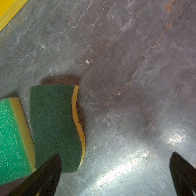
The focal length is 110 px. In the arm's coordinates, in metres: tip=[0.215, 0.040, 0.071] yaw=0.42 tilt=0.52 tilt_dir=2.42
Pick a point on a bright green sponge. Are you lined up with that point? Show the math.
Bright green sponge: at (3, 138)
Where the gripper would land: (123, 135)
Error right in the picture ≈ -0.181 m
Error up in the picture ≈ -0.007 m
Picture right, in the arm's axes = (cos(yaw), sin(yaw)) = (cos(0.42), sin(0.42)) = (0.913, 0.408)
Picture up, in the arm's axes = (-sin(yaw), cos(yaw)) = (-0.408, 0.913)
Move = error right × picture right + error up × picture up = -0.181 × (0.913, 0.408) + (-0.007) × (-0.408, 0.913) = (-0.162, -0.080) m
New position = tip + move = (0.215, 0.040) + (-0.162, -0.080) = (0.053, -0.040) m
Length of the move = √((-0.162)² + (-0.080)²) = 0.181 m
Lined up (within 0.02 m)? 0.181 ≥ 0.02, so no
